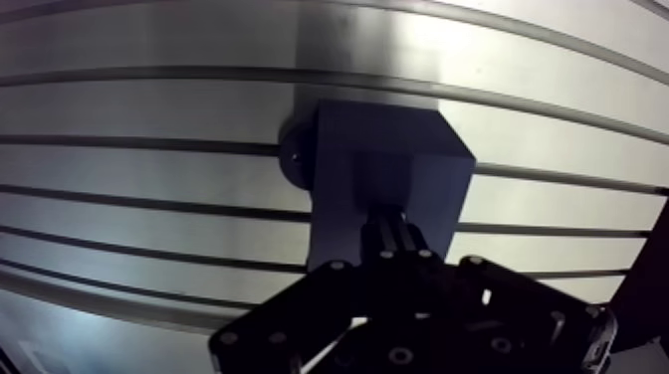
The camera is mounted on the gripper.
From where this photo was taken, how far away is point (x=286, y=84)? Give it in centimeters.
Around 22.1 centimeters
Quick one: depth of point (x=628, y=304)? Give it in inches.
Around 68.5 inches
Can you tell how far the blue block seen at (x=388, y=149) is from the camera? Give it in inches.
Around 6.6 inches
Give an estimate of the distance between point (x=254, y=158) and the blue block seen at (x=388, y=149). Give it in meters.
Around 0.107 meters
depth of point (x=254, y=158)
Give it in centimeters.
Around 24.7 centimeters
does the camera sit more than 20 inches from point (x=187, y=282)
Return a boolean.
False
